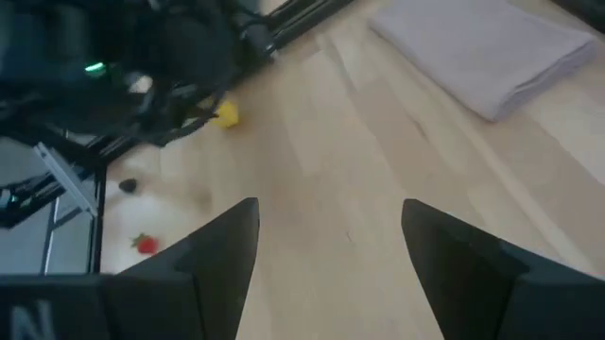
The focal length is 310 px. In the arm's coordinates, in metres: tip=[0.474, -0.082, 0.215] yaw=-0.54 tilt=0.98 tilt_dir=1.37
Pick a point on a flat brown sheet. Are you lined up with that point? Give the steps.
Flat brown sheet: at (482, 47)
Where the gripper would land, going straight down: (420, 301)
Error right in the image ≈ 0.118 m
Error up in the image ≈ 0.250 m
Image right, in the arm's axes = (cos(yaw), sin(yaw)) = (cos(-0.54), sin(-0.54)) = (0.858, -0.514)
Image up, in the arm's axes = (-sin(yaw), cos(yaw)) = (0.514, 0.858)
Move = error right × image right + error up × image up = 0.118 × (0.858, -0.514) + 0.250 × (0.514, 0.858) = (0.230, 0.154) m
Target = tip + move = (0.474, -0.082) + (0.230, 0.154) = (0.704, 0.072) m
Length of the move = √(0.230² + 0.154²) = 0.277 m
Lined up (within 0.02 m)? 0.277 ≥ 0.02, so no
